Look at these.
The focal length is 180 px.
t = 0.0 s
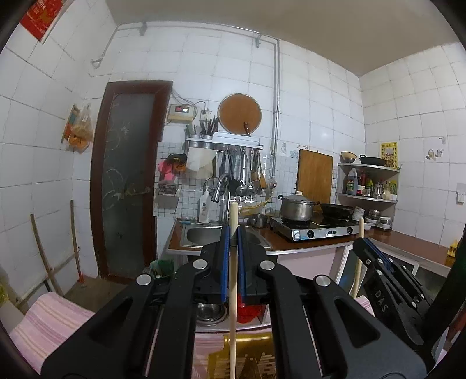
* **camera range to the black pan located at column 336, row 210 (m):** 1.25
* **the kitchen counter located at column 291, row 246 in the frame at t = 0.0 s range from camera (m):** 1.00
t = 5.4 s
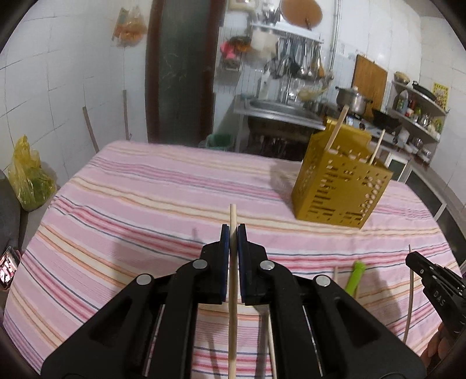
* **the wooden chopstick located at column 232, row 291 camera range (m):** 0.10
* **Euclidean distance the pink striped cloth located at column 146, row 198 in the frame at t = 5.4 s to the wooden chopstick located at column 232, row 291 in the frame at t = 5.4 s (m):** 0.23
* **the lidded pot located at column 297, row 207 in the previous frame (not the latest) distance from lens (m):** 1.15
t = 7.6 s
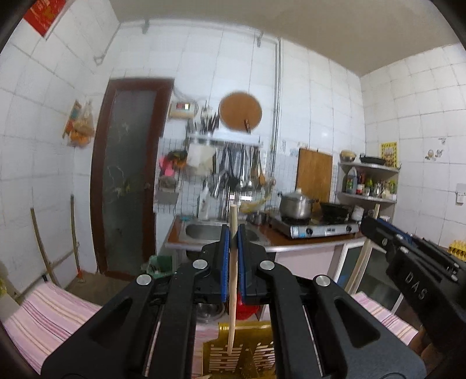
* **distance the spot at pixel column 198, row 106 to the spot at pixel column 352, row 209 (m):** 1.88
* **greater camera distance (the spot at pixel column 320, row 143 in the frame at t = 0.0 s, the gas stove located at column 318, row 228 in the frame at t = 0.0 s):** spot at pixel column 320, row 143 in the frame at t = 0.0 s
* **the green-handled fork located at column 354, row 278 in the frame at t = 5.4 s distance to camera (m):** 0.19
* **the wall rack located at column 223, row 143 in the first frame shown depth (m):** 1.34
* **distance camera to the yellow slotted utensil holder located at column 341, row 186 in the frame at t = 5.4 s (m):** 0.24
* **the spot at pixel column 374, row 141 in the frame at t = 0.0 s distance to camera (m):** 1.64
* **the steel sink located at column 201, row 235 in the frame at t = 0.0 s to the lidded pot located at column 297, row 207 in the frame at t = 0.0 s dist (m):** 0.65
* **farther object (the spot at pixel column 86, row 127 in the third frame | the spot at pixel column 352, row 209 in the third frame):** spot at pixel column 352, row 209 in the third frame
